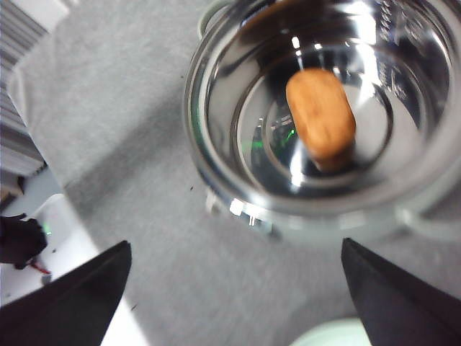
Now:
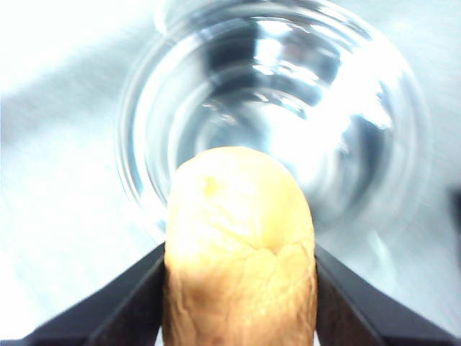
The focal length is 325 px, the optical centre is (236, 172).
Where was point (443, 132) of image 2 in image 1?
out of view
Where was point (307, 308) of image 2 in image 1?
moved
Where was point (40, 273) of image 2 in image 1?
[156, 301]
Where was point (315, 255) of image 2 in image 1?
moved
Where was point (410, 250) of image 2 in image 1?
out of view
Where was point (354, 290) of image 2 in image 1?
on the gripper
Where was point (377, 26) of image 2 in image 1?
out of view
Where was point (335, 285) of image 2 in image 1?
on the gripper
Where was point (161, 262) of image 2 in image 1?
on the gripper
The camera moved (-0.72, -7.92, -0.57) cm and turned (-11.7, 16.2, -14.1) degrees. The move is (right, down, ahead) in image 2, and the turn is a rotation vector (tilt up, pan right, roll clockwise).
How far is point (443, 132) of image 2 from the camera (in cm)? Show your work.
Same point in image 1: out of view, so can't triangulate
Estimated depth: about 39.5 cm
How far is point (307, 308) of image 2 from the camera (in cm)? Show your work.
Same point in image 1: it moved, so can't triangulate
Estimated depth: about 10.0 cm
